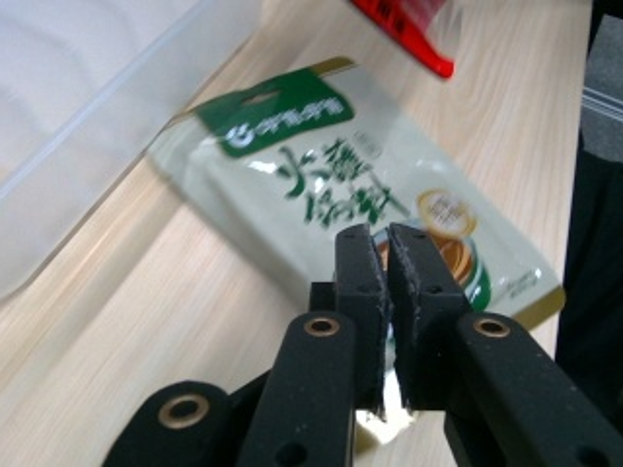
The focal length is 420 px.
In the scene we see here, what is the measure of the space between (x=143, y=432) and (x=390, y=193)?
16.2cm

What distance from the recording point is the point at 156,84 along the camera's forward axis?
0.185 meters

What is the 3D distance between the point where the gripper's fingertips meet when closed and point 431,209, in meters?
0.088

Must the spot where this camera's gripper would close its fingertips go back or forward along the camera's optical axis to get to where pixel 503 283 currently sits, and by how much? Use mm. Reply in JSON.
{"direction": "forward", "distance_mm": 60}

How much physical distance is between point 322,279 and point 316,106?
105mm

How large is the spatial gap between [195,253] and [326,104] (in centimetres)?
10.3

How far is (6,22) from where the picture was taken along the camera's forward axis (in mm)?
240

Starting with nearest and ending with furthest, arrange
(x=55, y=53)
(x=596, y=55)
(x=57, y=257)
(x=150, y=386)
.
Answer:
(x=150, y=386)
(x=57, y=257)
(x=55, y=53)
(x=596, y=55)

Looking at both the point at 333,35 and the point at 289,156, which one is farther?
the point at 333,35

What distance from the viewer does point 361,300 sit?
0.235 ft

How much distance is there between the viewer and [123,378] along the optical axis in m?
0.157

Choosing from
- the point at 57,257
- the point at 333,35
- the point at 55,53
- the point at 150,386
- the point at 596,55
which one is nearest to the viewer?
the point at 150,386

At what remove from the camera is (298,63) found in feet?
0.806

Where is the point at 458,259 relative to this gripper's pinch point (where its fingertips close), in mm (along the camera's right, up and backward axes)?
(43, -3, -59)

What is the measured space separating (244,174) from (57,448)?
0.120 meters

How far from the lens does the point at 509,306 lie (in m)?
0.171

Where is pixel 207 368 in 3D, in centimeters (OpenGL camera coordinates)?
(-3.8, -5.0, -16.0)

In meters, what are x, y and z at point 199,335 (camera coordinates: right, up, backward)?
(-0.043, -0.039, -0.166)

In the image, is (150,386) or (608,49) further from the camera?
(608,49)

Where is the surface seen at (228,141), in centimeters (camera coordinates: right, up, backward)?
(-3.8, 4.3, -19.9)

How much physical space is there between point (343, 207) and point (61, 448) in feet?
0.441

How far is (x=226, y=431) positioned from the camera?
0.172 feet

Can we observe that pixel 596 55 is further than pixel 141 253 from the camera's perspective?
Yes

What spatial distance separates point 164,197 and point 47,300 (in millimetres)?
61

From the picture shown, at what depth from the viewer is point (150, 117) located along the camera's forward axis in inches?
7.67

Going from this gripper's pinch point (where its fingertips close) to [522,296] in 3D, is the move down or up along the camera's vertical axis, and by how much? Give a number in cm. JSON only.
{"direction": "down", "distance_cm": 1.9}

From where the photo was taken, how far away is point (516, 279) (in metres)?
0.175
